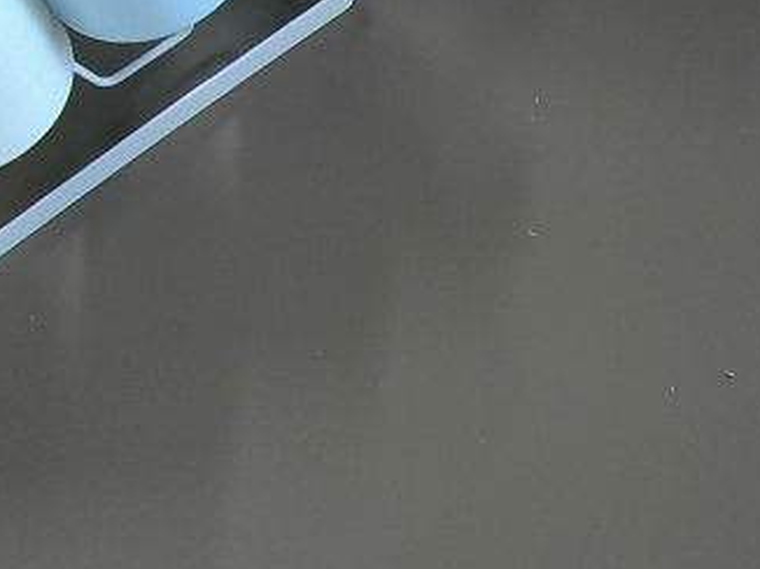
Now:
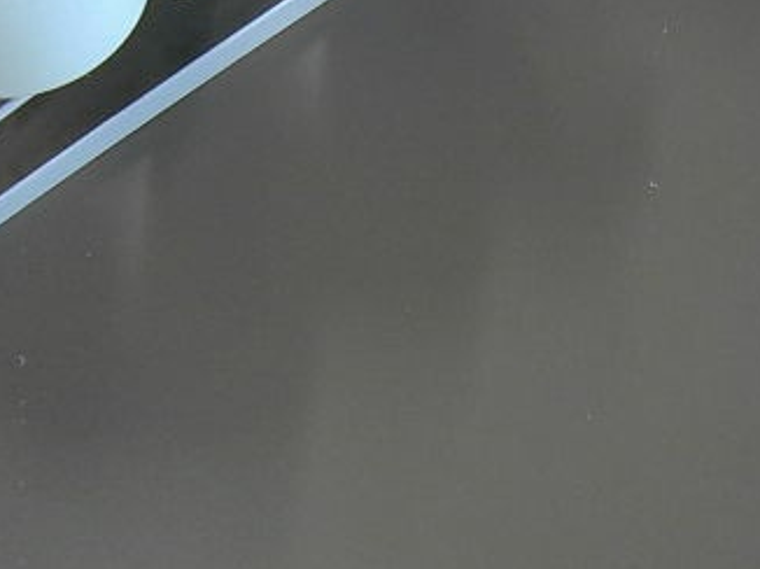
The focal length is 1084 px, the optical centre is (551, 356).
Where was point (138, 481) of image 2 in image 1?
[80, 518]
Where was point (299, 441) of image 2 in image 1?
[224, 476]
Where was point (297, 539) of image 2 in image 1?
[224, 565]
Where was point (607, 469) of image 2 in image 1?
[501, 488]
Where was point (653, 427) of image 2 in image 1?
[541, 448]
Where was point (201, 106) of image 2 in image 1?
[130, 180]
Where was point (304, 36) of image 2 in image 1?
[220, 115]
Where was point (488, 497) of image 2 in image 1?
[396, 518]
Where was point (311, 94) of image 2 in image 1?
[227, 166]
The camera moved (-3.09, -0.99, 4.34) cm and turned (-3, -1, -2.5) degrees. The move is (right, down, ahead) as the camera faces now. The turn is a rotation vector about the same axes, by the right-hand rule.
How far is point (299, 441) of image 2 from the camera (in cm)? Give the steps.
Match in image 1: (224, 476)
Lens distortion: small
With the camera's turn undone = (224, 476) rotated by (3, 1, 2.5) degrees = (242, 405)
Disparity in x = 242 - 299 = -57 px
Pixels from centre = 242 - 551 = -309 px
Depth = (focal length * move right - pixels from centre * move ahead) / disparity = (1084 * (-3.09) - (-309) * 4.34) / (-57) = (-3349.56 - (-1341.06)) / (-57) = -2008.5 / (-57) = 35.2 cm
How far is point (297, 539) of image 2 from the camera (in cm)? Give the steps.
Match in image 1: (224, 565)
Lens distortion: small
With the camera's turn undone = (224, 565) rotated by (3, 1, 2.5) degrees = (240, 492)
Disparity in x = 240 - 297 = -57 px
Pixels from centre = 240 - 551 = -311 px
Depth = (focal length * move right - pixels from centre * move ahead) / disparity = (1084 * (-3.09) - (-311) * 4.34) / (-57) = (-3349.56 - (-1349.74)) / (-57) = -1999.82 / (-57) = 35.1 cm
